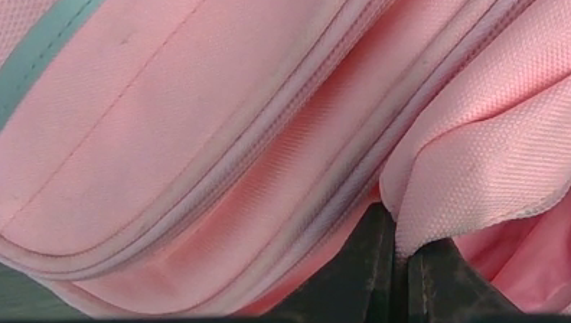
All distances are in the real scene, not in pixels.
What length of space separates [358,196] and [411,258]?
0.041 meters

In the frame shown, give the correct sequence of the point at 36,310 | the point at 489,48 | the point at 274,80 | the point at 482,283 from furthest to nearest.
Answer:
the point at 36,310 > the point at 274,80 > the point at 489,48 > the point at 482,283

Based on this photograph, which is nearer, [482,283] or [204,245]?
[482,283]

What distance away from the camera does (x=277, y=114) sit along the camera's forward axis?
0.480ft

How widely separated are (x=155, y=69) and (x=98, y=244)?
0.142 feet

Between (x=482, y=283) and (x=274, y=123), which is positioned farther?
(x=274, y=123)

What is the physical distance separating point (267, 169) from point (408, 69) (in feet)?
0.136

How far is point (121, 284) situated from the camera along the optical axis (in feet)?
0.557

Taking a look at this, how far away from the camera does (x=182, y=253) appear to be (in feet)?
0.529

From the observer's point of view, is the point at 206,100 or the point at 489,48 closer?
the point at 489,48

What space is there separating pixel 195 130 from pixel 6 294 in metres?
0.225

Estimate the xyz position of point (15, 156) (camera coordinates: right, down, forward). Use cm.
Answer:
(-6.3, -0.1, 16.4)

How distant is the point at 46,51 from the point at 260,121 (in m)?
0.054

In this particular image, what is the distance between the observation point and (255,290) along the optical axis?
0.512 feet

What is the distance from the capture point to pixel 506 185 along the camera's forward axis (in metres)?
0.114

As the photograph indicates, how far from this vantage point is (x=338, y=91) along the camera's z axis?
145 millimetres

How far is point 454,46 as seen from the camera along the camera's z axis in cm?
13.1

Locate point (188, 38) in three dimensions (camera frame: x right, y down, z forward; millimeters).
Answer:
(-23, -30, 156)

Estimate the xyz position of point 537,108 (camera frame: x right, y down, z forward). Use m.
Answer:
(0.049, -0.010, 0.116)

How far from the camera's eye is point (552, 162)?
0.117 meters

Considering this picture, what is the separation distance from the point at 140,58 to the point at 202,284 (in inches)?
2.24

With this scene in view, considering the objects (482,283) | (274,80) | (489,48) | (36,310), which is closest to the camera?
(482,283)

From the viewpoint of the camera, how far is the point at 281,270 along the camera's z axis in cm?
15.3
